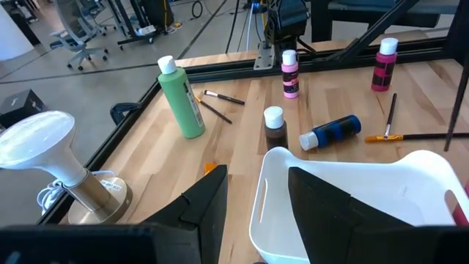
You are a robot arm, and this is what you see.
1. If I stand where the camera is, which way do I move my hand to go from the blue bottle at (334, 131) to the green bottle at (173, 80), left or right?
Left.
2. Camera's view: is rightward or leftward the way to push the blue bottle at (334, 131) so it ends up touching the green bottle at (173, 80)?
Leftward.
